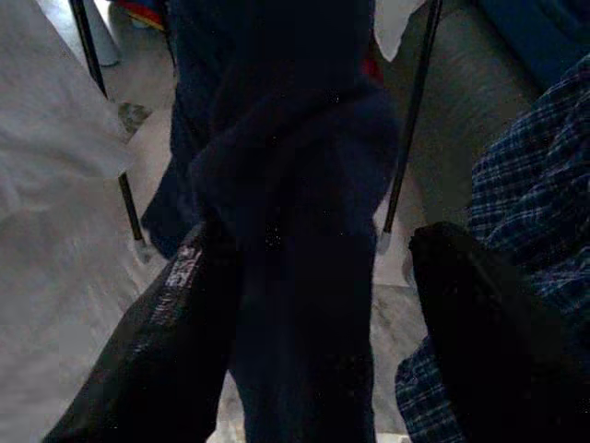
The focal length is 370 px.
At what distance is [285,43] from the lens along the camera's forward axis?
3.07 inches

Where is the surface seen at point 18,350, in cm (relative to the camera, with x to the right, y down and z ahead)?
(-53.5, 26.0, 71.2)

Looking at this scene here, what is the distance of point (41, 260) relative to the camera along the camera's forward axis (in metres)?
0.81

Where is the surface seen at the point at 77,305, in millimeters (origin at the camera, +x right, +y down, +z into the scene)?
(-451, 185, 764)

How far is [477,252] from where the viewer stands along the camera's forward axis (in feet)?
0.25

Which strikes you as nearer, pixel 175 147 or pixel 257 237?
pixel 257 237

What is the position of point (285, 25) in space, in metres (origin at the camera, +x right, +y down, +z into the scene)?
(-0.002, -0.040, 0.078)

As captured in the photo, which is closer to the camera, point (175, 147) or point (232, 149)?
point (232, 149)

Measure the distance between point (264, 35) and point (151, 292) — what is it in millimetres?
57

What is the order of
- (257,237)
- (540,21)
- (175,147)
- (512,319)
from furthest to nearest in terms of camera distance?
(540,21), (175,147), (257,237), (512,319)

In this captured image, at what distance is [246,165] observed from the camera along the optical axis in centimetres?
8.0

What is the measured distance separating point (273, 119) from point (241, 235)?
0.087 ft

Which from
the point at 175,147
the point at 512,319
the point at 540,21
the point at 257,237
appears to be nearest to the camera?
the point at 512,319

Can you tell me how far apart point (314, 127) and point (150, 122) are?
3.526 feet

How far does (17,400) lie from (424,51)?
921 millimetres

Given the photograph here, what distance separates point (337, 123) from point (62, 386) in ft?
2.69

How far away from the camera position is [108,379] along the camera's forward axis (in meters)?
0.05

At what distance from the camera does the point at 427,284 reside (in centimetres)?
8.7

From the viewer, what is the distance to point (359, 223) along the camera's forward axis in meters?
0.08

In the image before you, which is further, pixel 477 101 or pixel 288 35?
pixel 477 101

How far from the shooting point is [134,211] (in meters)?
0.79

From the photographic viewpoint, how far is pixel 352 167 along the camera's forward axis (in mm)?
82

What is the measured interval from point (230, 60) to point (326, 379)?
7.6cm
